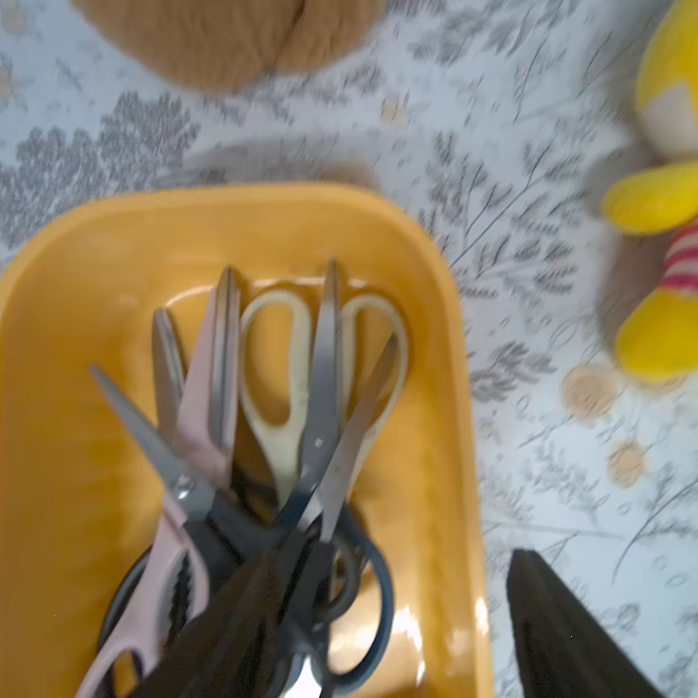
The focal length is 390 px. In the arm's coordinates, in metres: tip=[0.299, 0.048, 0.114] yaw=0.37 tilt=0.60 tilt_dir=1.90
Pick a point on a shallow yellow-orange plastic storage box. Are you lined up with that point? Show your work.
Shallow yellow-orange plastic storage box: pixel (39, 424)
Where the gripper would land if lowered vertically: (390, 489)
Error right in the image: about -0.130 m
Error up in the image: about 0.031 m
Image right, in the arm's axes = (cos(yaw), sin(yaw)) = (cos(0.37), sin(0.37)) = (0.932, 0.362)
Image up, in the arm's axes = (-sin(yaw), cos(yaw)) = (-0.362, 0.932)
Move = error right * image right + error up * image up = -0.130 * (0.932, 0.362) + 0.031 * (-0.362, 0.932) = (-0.132, -0.018) m
New position = tip + move = (0.299, 0.048) + (-0.132, -0.018) = (0.167, 0.030) m
Length of the move = sqrt((-0.132)^2 + (-0.018)^2) = 0.133 m
Lined up (within 0.02 m)? 0.133 >= 0.02, so no
